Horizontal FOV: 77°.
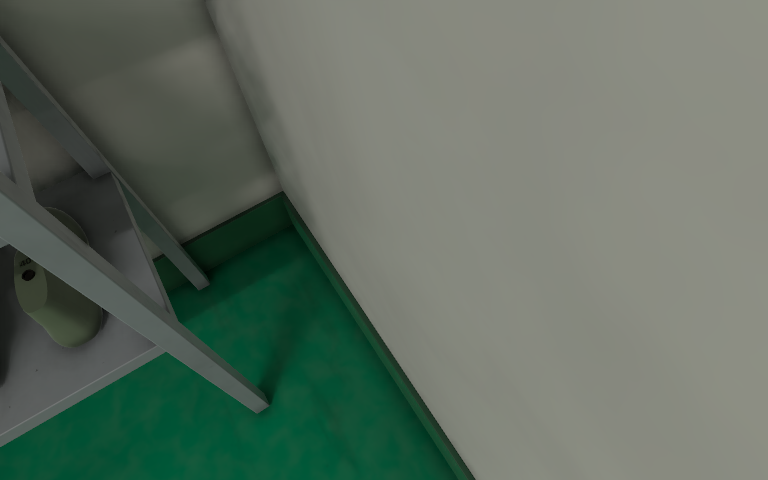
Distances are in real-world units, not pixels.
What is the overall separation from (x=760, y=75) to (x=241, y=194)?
40.16 inches

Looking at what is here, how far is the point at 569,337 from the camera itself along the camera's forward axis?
242mm

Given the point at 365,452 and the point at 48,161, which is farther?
the point at 365,452

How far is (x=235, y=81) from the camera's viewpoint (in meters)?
0.836

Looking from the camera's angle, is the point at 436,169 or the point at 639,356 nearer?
the point at 639,356

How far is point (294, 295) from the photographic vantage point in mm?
1100

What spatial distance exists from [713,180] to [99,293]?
0.524 metres

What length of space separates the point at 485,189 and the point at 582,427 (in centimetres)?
16.0

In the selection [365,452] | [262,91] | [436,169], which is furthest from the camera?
[365,452]

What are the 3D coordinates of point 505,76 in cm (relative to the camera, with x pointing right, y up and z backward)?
(4.6, 6.1, -18.0)

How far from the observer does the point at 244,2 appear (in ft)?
1.608

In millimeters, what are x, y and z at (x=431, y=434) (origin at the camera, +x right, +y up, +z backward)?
(88, -361, -892)

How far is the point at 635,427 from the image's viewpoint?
0.230 metres

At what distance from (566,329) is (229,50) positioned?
688 millimetres

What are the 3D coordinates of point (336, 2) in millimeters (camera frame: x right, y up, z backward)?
(-28, 140, -284)

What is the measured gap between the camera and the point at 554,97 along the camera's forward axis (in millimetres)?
163

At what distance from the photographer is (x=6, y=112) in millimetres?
466

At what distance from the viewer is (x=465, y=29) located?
0.187m

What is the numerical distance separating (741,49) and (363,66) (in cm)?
22.4

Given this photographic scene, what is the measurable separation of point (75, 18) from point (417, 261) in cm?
58.1

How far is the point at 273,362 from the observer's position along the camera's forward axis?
3.355ft

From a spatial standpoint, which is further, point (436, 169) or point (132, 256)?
point (132, 256)

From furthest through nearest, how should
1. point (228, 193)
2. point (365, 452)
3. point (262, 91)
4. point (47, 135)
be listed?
point (228, 193)
point (365, 452)
point (47, 135)
point (262, 91)
